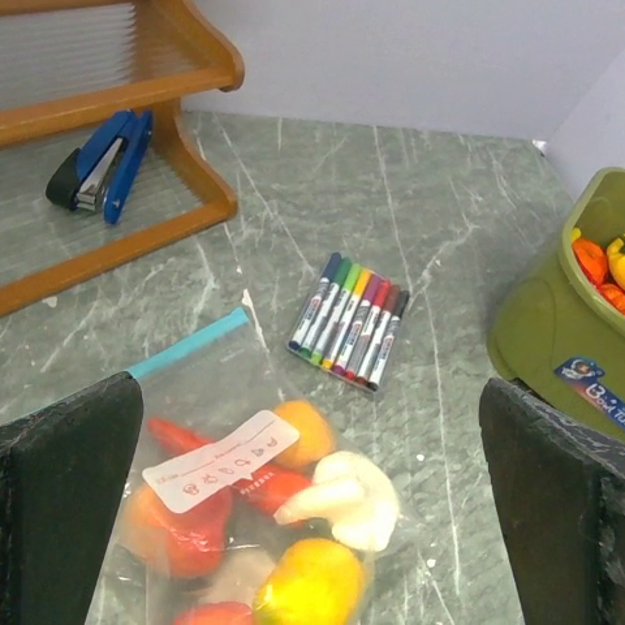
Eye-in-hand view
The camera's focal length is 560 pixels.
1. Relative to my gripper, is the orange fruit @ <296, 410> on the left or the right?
left
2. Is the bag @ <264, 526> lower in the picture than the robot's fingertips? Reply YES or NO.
YES
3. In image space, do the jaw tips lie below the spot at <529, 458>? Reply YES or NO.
NO
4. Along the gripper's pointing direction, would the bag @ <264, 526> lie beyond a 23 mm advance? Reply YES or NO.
YES
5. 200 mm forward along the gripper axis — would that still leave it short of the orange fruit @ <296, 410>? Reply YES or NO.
NO
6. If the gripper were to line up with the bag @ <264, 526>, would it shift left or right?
left
